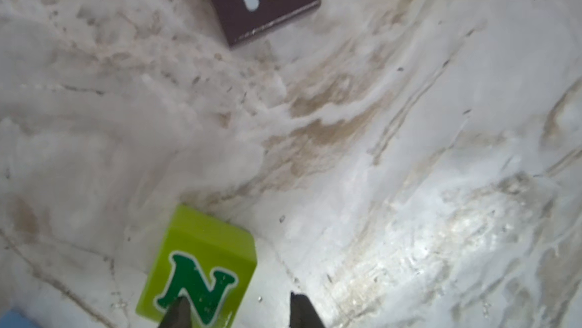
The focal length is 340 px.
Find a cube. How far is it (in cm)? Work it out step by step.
Position in the image: (206, 263)
Endpoints: (157, 258), (243, 293)
Apparent span = sqrt((243 - 157)^2 + (293 - 258)^2) = 93 px
Real span: about 2.8 cm
Distance = focal length * real span / apparent span = 340 * 2.8 / 93 = 10.2 cm
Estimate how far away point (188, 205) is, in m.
0.117
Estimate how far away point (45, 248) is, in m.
0.116
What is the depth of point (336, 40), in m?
0.113
